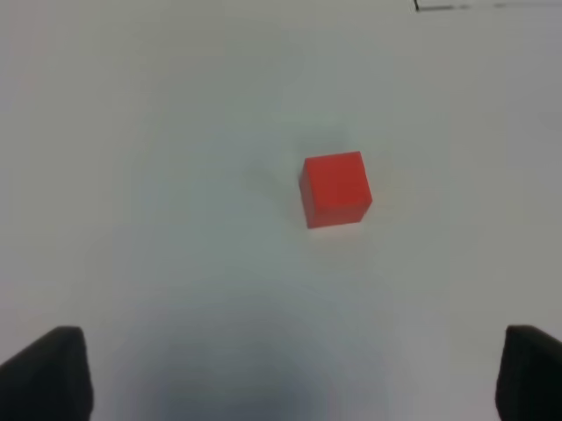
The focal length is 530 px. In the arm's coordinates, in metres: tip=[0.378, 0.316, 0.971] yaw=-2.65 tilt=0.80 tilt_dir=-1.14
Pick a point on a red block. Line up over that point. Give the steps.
Red block: pixel (335, 184)
Going straight down, the gripper lands at: (270, 402)
Gap right in the image ≈ 0.043 m
Gap up in the image ≈ 0.135 m
Image right, in the arm's axes = (cos(yaw), sin(yaw)) = (cos(-2.65), sin(-2.65)) = (-0.882, -0.472)
Image up, in the arm's axes = (-sin(yaw), cos(yaw)) = (0.472, -0.882)
Move = gap right × image right + gap up × image up = 0.043 × (-0.882, -0.472) + 0.135 × (0.472, -0.882) = (0.026, -0.139) m
New position = tip + move = (0.378, 0.316) + (0.026, -0.139) = (0.404, 0.177) m
Distance to move = √(0.026² + (-0.139)²) = 0.141 m
Already lined up (within 0.02 m)? 0.141 ≥ 0.02, so no
